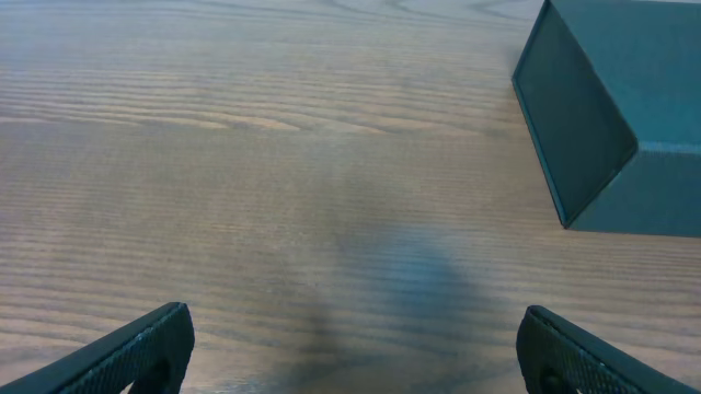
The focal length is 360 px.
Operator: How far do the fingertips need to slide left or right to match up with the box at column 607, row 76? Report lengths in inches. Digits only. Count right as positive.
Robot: 6.3
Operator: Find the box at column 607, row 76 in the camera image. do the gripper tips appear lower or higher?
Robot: lower
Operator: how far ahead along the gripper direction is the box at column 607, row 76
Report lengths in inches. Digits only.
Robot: 6.4
